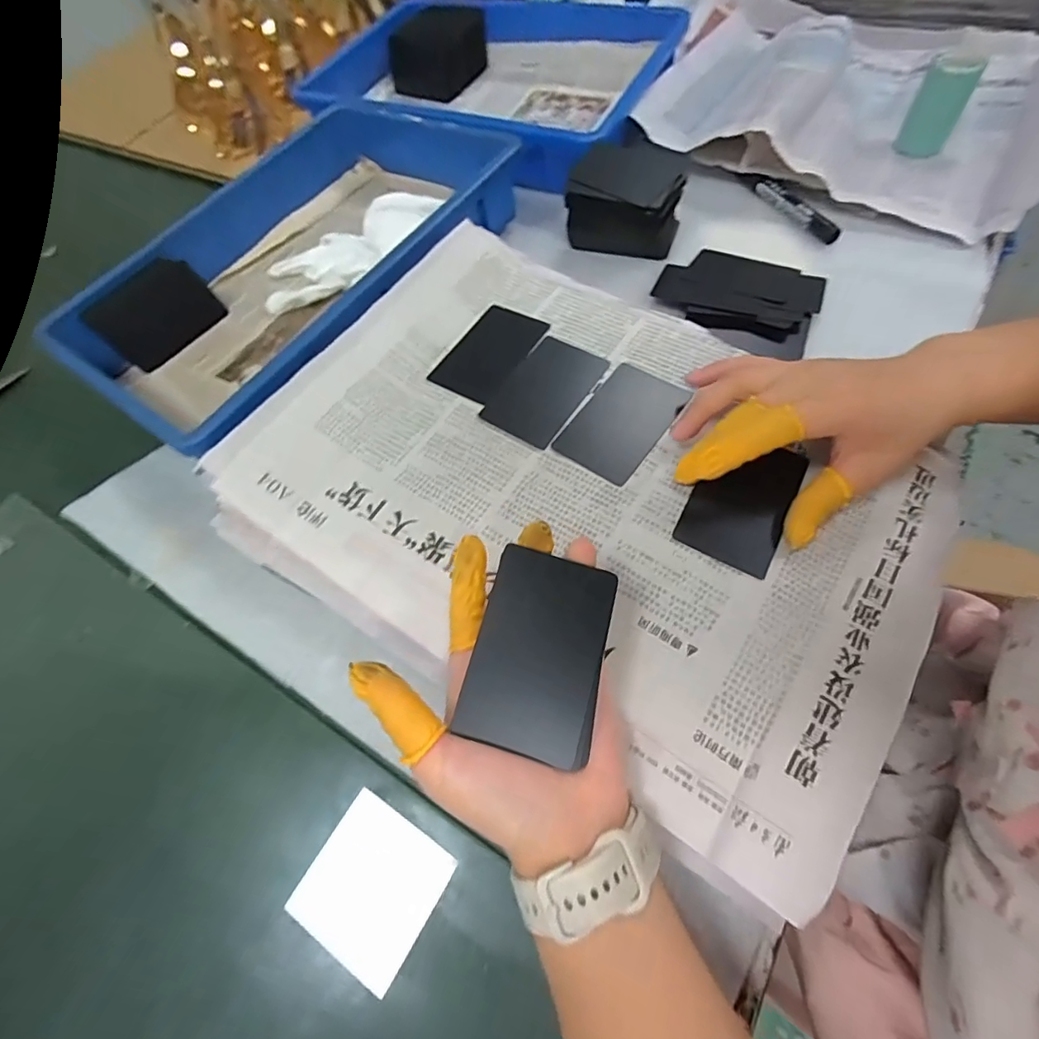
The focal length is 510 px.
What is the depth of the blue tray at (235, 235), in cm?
45.3
